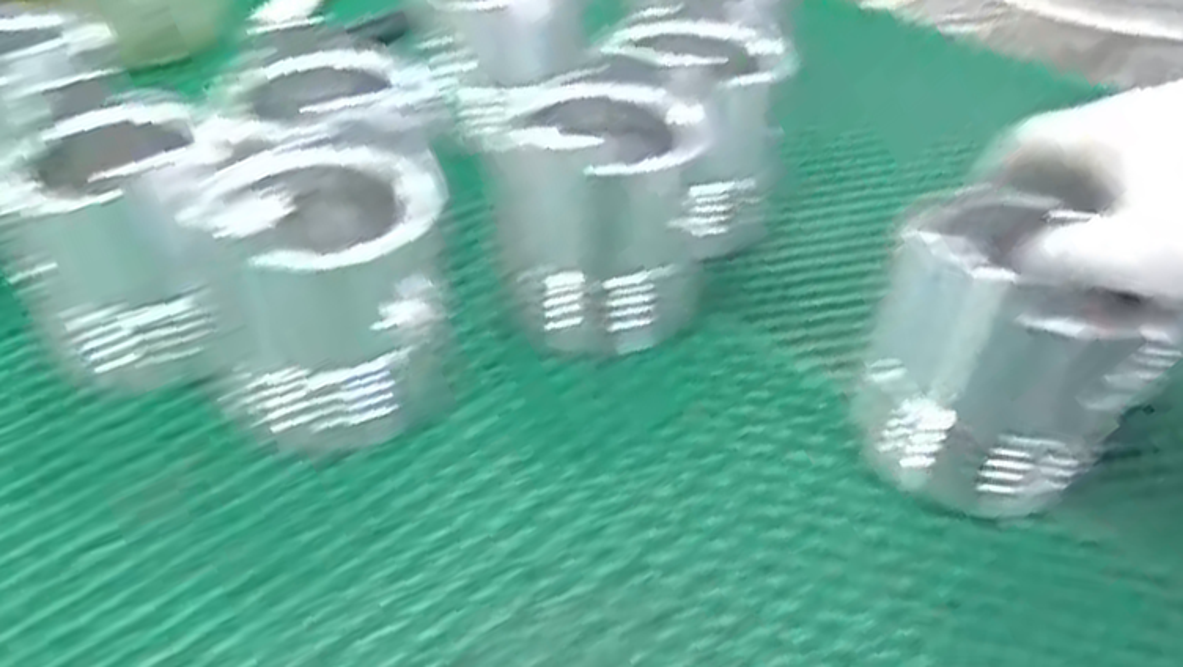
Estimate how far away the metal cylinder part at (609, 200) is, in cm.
50.5
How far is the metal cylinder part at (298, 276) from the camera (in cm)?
45.6
